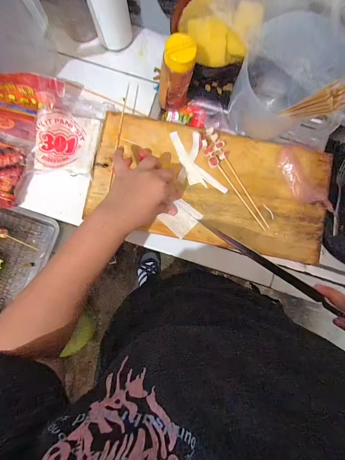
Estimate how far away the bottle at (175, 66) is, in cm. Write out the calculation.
Endpoints: (182, 33), (170, 110)
Physical size: about 12.2 cm
Size in pixels = sqrt((182 - 170)^2 + (110 - 33)^2) = 78 px
Focal length: about 240 px
Depth = focal length * physical size / size in pixels = 240 * 12.2 / 78 = 37.5 cm
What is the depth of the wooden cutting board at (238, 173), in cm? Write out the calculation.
Endpoints: (93, 163), (326, 210)
Physical size: about 39.5 cm
Size in pixels = sqrt((326 - 93)^2 + (210 - 163)^2) = 238 px
Depth = focal length * physical size / size in pixels = 240 * 39.5 / 238 = 39.8 cm
